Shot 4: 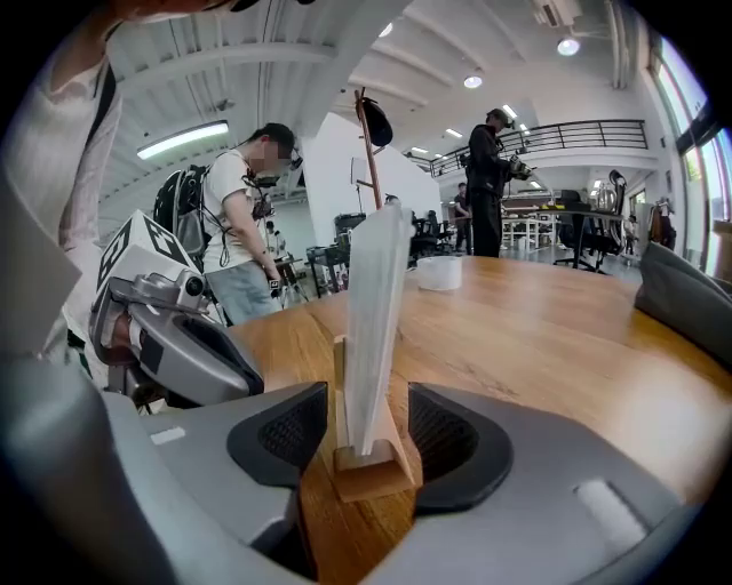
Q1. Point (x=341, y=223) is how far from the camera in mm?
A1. 2701 mm.

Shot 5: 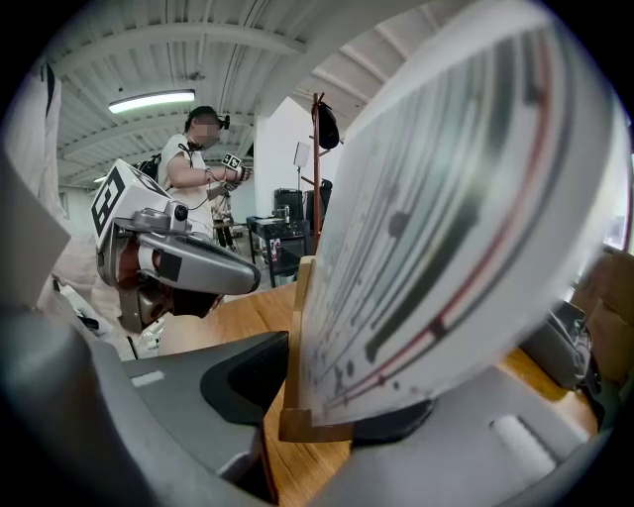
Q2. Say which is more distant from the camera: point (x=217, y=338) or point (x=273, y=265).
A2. Point (x=273, y=265).

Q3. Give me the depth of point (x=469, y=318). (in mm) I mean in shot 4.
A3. 240 mm.

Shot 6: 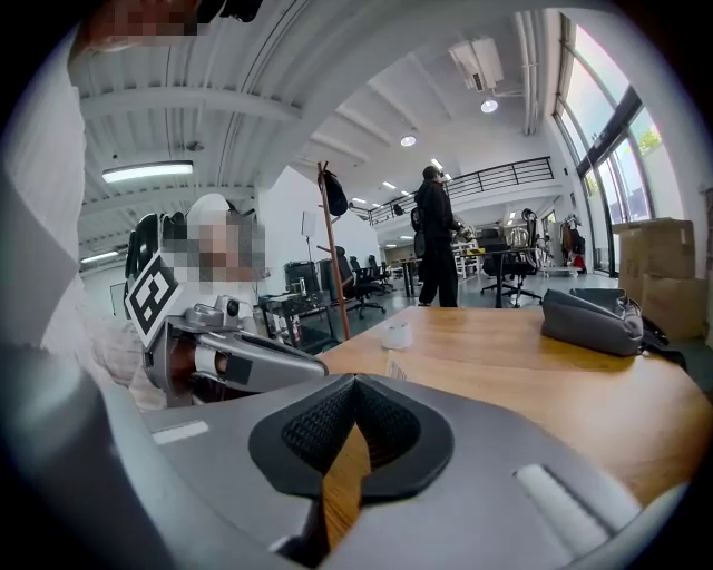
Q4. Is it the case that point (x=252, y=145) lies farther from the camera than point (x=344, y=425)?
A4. Yes.

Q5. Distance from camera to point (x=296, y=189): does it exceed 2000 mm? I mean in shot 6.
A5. Yes.

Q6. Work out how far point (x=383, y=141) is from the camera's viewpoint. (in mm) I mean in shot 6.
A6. 4017 mm.

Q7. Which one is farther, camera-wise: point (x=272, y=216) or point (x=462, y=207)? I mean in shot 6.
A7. Point (x=462, y=207).

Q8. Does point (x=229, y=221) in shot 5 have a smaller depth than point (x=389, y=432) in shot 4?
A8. No.

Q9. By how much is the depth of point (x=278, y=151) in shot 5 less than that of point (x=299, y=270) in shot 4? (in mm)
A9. 1407 mm.

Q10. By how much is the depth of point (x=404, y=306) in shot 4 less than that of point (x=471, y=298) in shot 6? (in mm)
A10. 2146 mm.

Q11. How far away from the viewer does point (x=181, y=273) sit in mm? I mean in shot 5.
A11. 86 mm.

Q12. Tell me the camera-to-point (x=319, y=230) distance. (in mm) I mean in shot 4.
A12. 2747 mm.

